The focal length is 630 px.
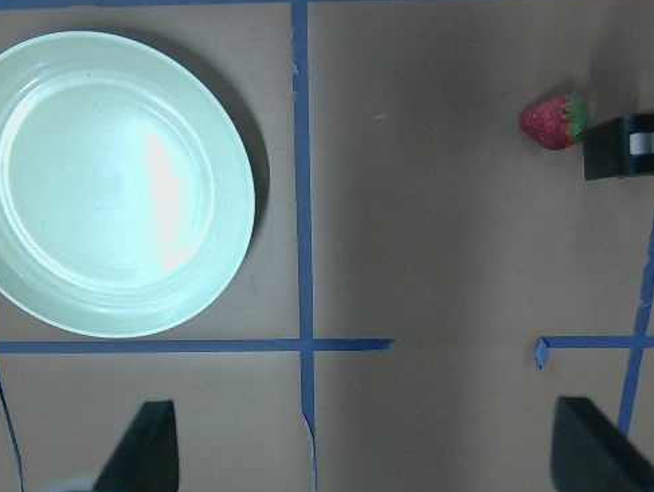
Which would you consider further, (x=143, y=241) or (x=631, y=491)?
(x=143, y=241)

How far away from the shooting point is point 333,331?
1.494 ft

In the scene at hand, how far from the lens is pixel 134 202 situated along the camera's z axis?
1.371ft

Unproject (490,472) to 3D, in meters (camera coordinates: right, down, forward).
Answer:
(0.130, 0.180, 0.496)

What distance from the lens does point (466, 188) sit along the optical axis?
418 millimetres

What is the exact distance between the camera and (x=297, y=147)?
411mm

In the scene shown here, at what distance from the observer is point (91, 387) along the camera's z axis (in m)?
0.474

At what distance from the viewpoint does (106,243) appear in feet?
1.402

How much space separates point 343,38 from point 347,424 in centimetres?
28.1

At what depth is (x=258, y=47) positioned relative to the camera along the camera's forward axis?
1.280 feet

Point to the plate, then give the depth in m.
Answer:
(100, 183), 0.414 m

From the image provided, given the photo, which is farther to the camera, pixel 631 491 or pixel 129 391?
pixel 129 391

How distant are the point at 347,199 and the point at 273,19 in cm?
12.2

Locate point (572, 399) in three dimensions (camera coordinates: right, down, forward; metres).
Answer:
(0.055, 0.034, 0.140)

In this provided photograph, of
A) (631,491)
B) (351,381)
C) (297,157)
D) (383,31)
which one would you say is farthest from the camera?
(351,381)

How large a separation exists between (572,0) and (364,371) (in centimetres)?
28.1

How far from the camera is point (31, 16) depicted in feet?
1.265

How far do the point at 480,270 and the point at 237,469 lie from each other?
24.8cm
